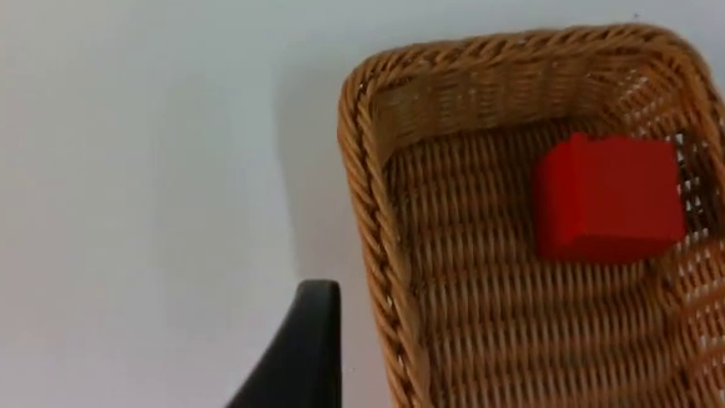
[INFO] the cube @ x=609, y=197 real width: 68 millimeters
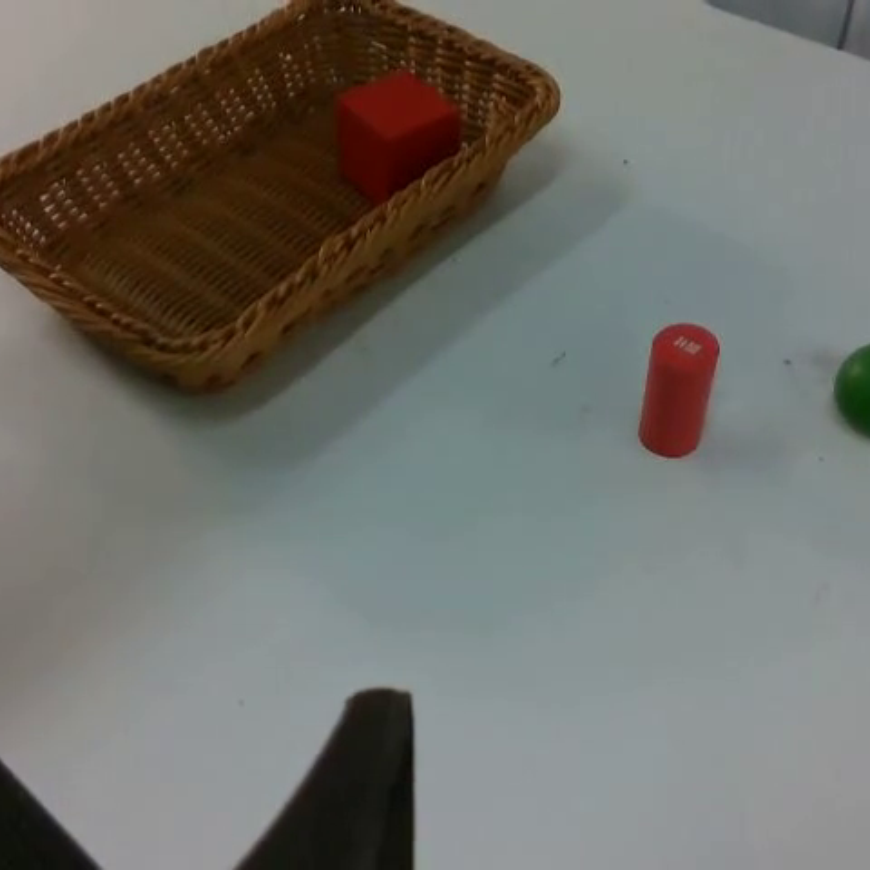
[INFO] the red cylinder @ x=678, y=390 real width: 29 millimeters
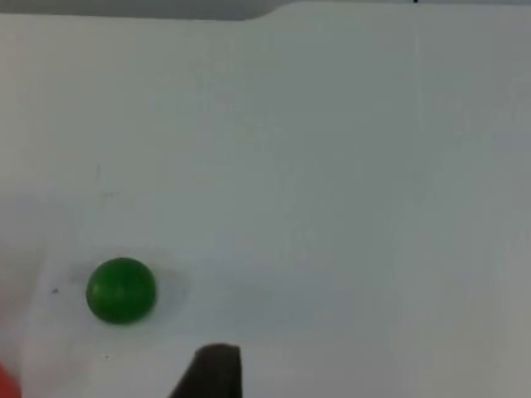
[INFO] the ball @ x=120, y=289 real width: 45 millimeters
